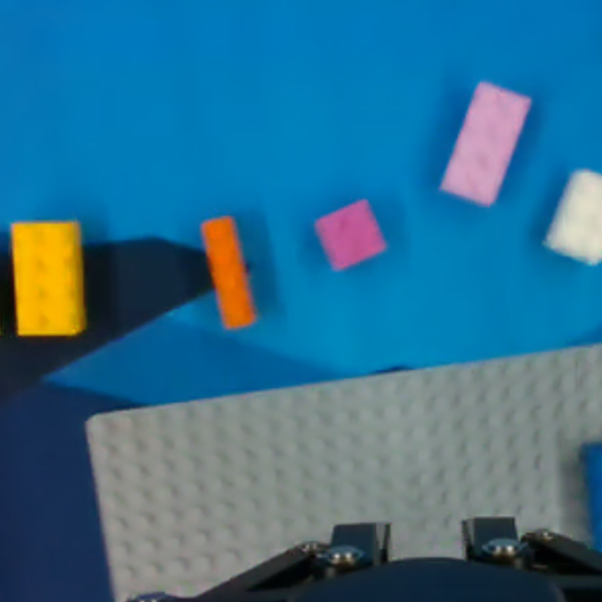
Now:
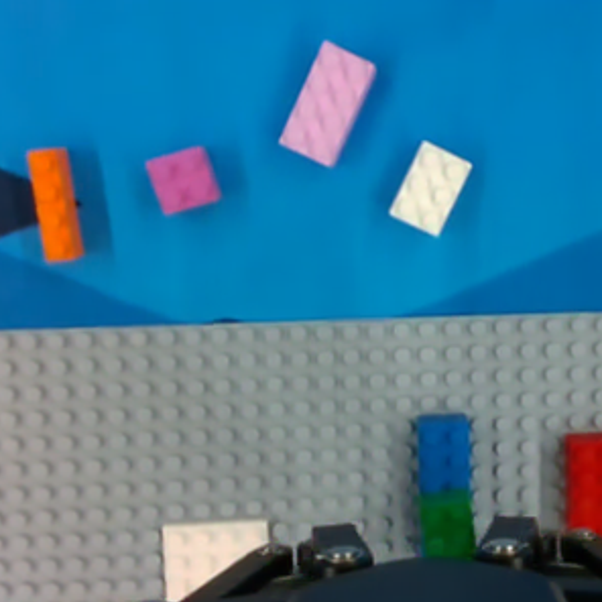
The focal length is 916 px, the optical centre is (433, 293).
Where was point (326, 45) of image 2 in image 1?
[482, 87]
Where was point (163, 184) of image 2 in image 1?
[333, 240]
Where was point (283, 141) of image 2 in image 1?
[445, 185]
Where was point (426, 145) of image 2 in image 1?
[582, 173]
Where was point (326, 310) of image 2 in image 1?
[492, 348]
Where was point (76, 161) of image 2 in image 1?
[243, 226]
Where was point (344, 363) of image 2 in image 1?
[511, 399]
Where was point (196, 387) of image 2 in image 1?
[370, 438]
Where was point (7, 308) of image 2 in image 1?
[183, 378]
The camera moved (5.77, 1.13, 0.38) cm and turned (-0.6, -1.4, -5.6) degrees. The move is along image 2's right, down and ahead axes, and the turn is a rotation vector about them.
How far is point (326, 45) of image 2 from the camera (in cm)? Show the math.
Match in image 1: (482, 87)
Lens distortion: small
Without the rotation = (482, 87) rotated by (0.6, 1.4, 5.6) degrees = (525, 83)
Parallax in x = 525 - 326 = 199 px
Pixels from centre = 525 - 433 = 92 px
Depth = (focal length * move right - pixels from centre * move ahead) / parallax = (916 * 5.77 - 92 * 0.38) / 199 = (5285.32 - 34.96) / 199 = 5250.36 / 199 = 26.4 cm
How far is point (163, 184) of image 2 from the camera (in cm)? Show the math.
Match in image 1: (333, 240)
Lens distortion: small
Without the rotation = (333, 240) rotated by (0.6, 1.4, 5.6) degrees = (362, 222)
Parallax in x = 362 - 163 = 199 px
Pixels from centre = 362 - 433 = -71 px
Depth = (focal length * move right - pixels from centre * move ahead) / parallax = (916 * 5.77 - (-71) * 0.38) / 199 = (5285.32 - (-26.98)) / 199 = 5312.3 / 199 = 26.7 cm
